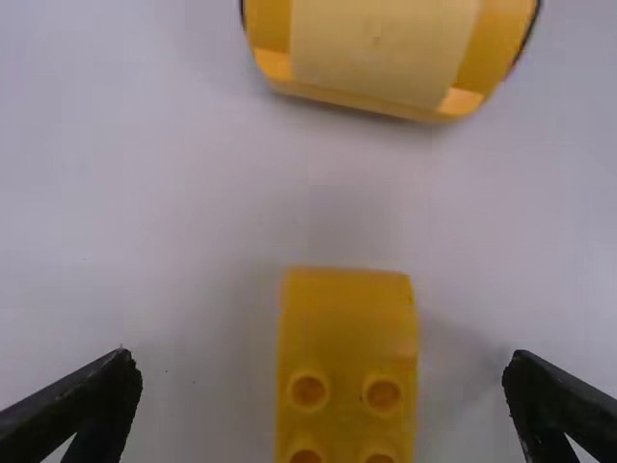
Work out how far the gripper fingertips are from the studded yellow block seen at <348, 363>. 1.7 cm
